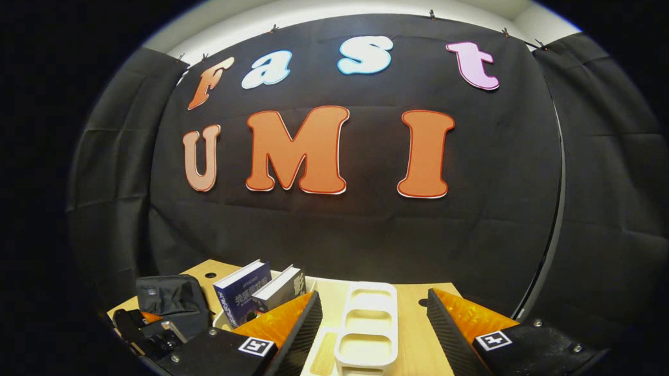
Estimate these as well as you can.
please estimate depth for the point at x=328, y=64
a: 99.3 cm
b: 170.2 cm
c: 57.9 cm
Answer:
c
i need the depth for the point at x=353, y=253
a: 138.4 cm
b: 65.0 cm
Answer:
b
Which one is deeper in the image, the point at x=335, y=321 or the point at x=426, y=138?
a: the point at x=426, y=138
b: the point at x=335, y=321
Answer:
a
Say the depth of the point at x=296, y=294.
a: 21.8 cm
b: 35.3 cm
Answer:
b
